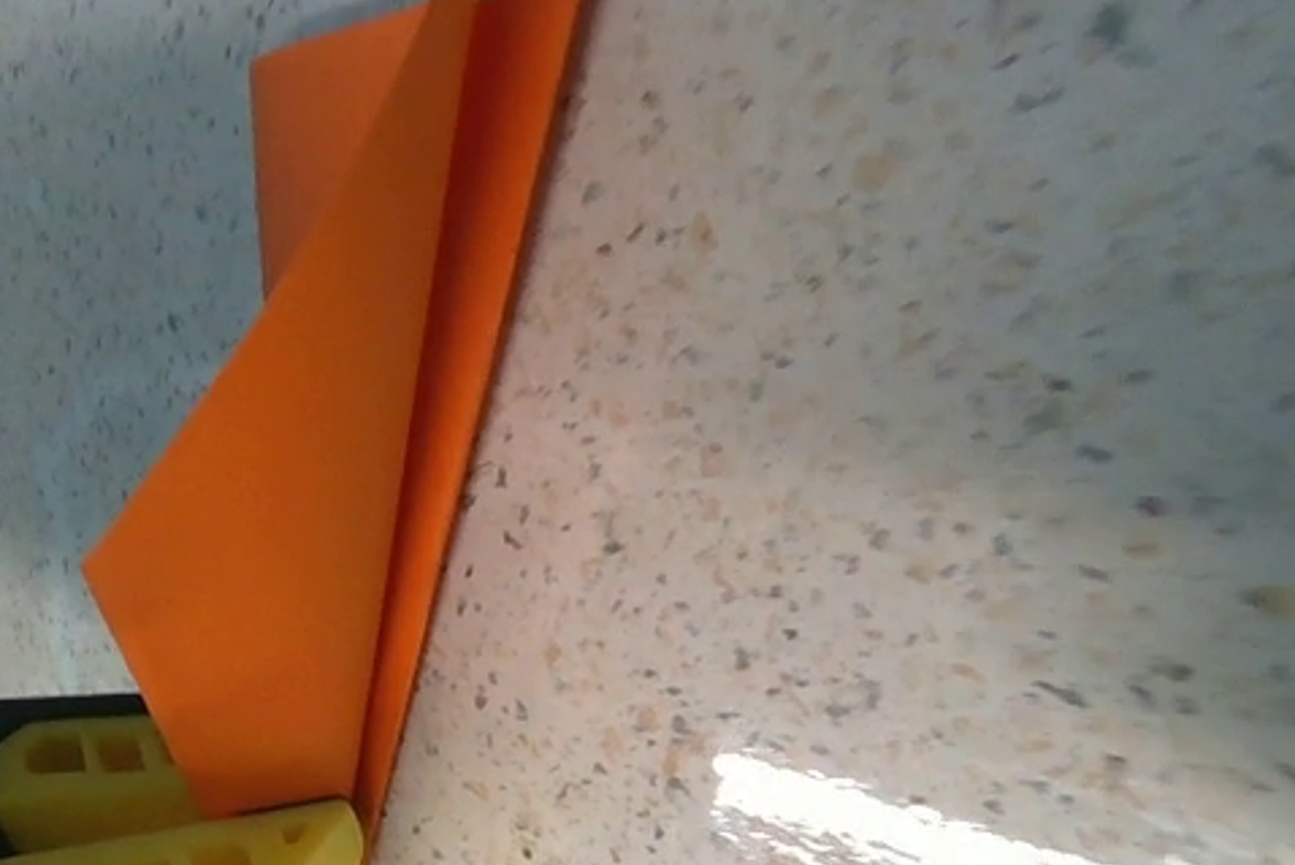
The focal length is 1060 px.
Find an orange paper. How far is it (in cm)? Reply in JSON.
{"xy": [266, 576], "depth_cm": 15.6}
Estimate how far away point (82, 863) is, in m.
0.168
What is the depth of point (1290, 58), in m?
0.094
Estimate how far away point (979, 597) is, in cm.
12.2
